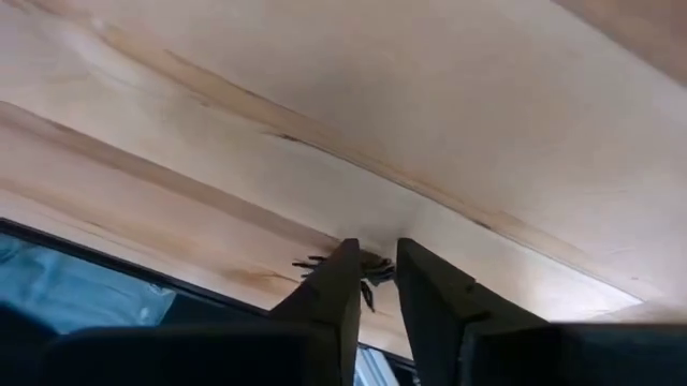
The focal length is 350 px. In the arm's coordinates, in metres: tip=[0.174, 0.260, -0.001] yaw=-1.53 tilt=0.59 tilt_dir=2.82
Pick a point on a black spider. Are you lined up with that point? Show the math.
Black spider: at (373, 271)
Spot straight below the gripper: (386, 240)
Offset right in the picture ≈ -0.003 m
Offset up in the picture ≈ -0.022 m
Picture right, in the arm's axes = (cos(yaw), sin(yaw)) = (cos(-1.53), sin(-1.53)) = (0.041, -0.999)
Picture up, in the arm's axes = (-sin(yaw), cos(yaw)) = (0.999, 0.041)
Move = offset right · picture right + offset up · picture up = -0.003 · (0.041, -0.999) + (-0.022) · (0.999, 0.041) = (-0.022, 0.002) m
New position = tip + move = (0.174, 0.260) + (-0.022, 0.002) = (0.152, 0.262) m
Distance to move = √((-0.022)² + 0.002²) = 0.022 m
Lined up (within 0.02 m)? 0.022 ≥ 0.02, so no
